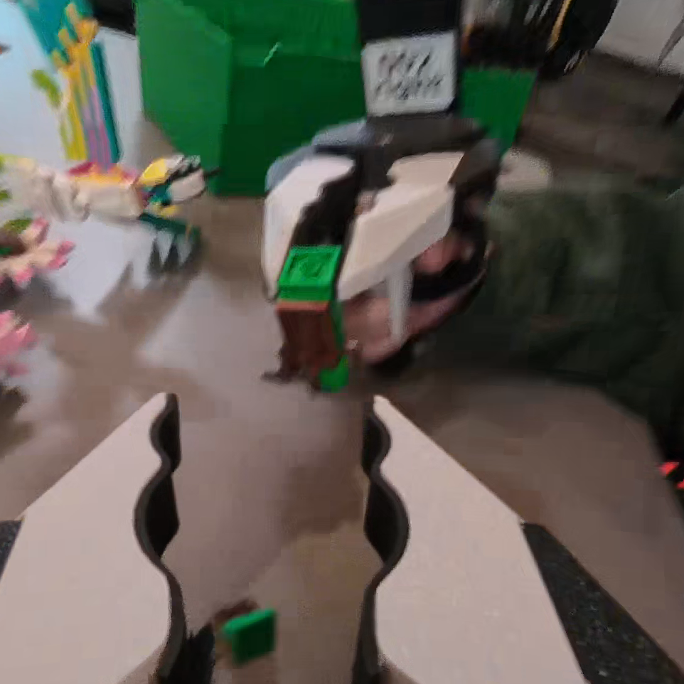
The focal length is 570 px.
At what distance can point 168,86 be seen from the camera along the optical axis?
1.655 feet

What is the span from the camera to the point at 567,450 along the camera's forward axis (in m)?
0.332

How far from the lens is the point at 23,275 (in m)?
0.284

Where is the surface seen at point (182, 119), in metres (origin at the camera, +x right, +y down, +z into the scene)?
(-0.132, -0.169, 0.491)

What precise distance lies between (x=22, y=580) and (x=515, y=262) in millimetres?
318

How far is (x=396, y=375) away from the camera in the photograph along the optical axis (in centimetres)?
34.4

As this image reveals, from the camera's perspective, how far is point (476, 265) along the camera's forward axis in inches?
11.26

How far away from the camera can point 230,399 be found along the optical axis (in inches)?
11.29

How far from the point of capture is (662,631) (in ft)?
0.803

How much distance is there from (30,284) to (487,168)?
24.2 centimetres

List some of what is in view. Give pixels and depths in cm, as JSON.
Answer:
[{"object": "small loose green tile", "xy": [249, 634], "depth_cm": 17.9}, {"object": "green bin", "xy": [239, 71], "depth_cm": 41.2}]

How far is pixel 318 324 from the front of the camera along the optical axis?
0.176 meters

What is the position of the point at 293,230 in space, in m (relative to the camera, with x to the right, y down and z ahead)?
(-0.017, -0.033, 0.194)
